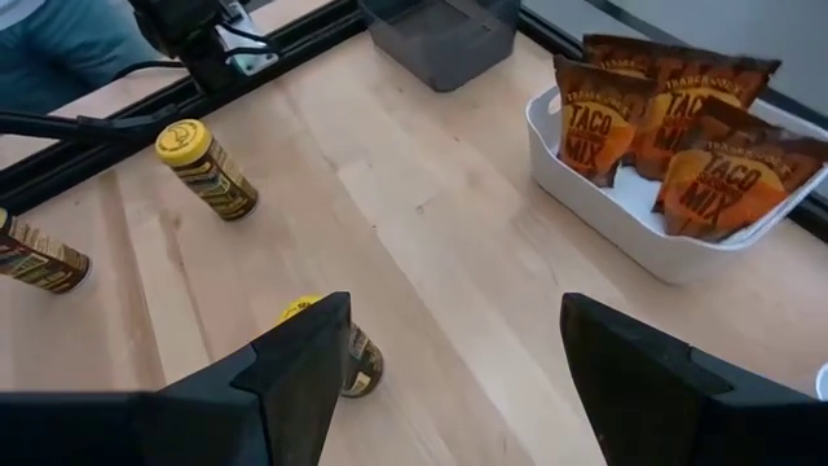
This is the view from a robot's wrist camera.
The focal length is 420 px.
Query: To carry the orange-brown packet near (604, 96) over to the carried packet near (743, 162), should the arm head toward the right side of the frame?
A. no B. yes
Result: B.
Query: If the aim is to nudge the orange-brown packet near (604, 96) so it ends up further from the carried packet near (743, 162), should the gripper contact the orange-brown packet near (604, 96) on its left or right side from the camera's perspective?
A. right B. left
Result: A.
